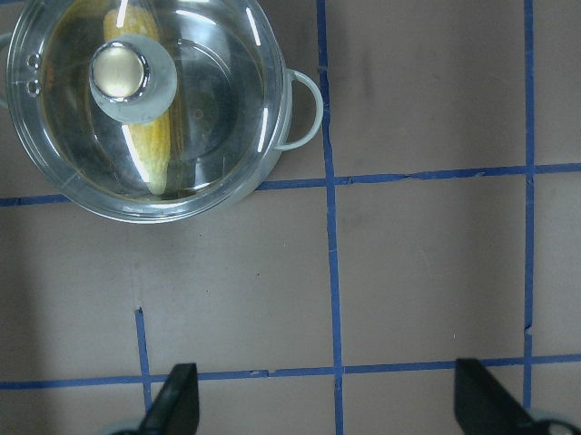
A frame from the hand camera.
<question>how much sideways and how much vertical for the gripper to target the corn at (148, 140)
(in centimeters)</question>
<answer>15.2 left, 10.4 up</answer>
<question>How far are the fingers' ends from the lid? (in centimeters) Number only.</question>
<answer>24.8</answer>
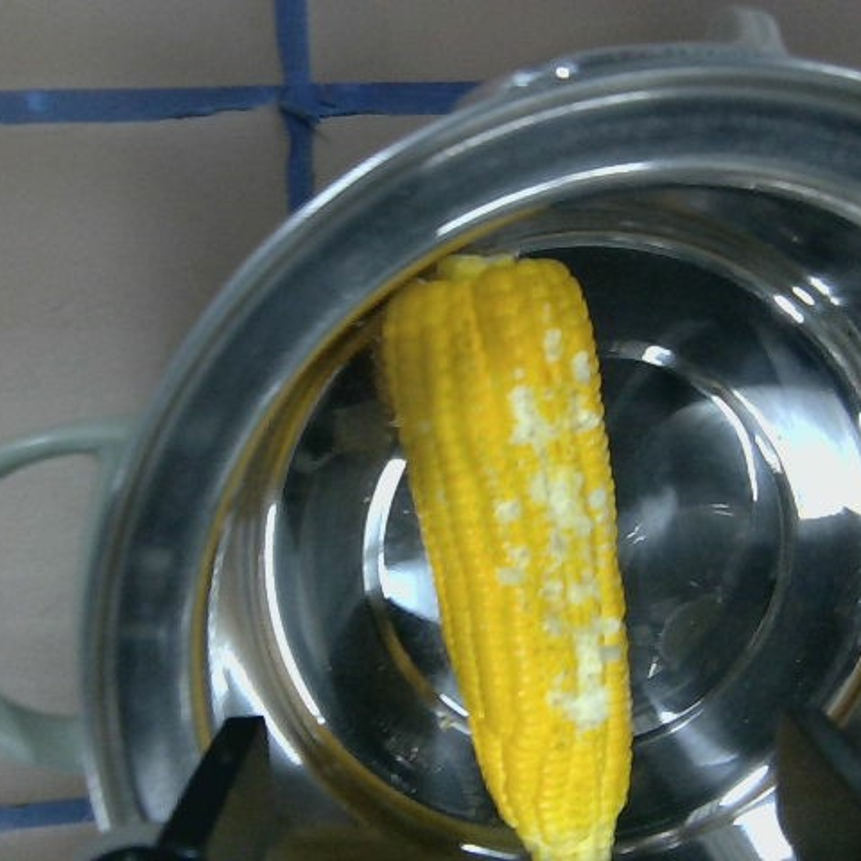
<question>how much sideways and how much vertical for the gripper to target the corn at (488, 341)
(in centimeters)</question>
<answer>0.4 left, 7.5 up</answer>
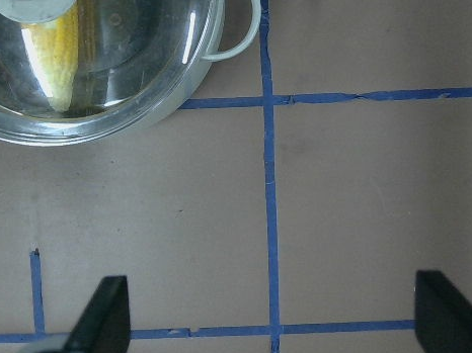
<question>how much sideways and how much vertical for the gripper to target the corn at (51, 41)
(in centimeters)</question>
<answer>16.1 left, 9.0 up</answer>
